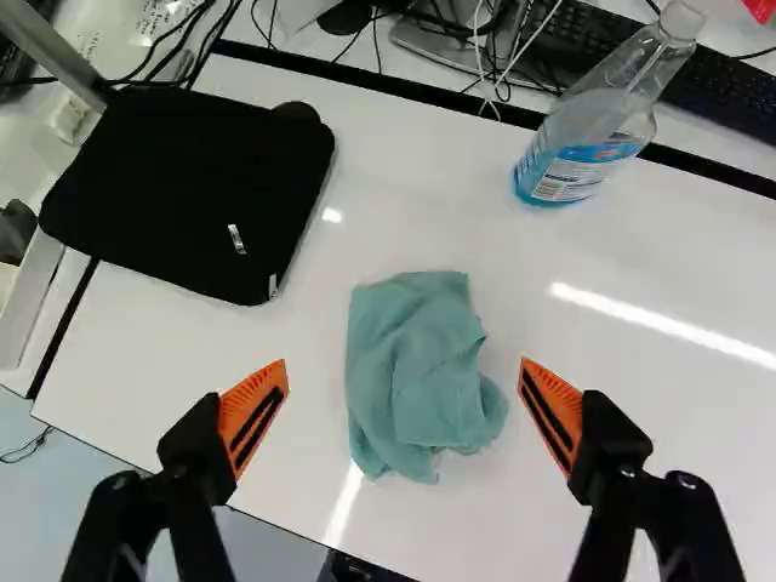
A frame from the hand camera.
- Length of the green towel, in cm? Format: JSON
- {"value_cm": 23.4}
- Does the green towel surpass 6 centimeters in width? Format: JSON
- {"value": true}
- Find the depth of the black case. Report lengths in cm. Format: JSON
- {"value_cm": 35.6}
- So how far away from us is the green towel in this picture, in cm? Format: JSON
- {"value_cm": 29.1}
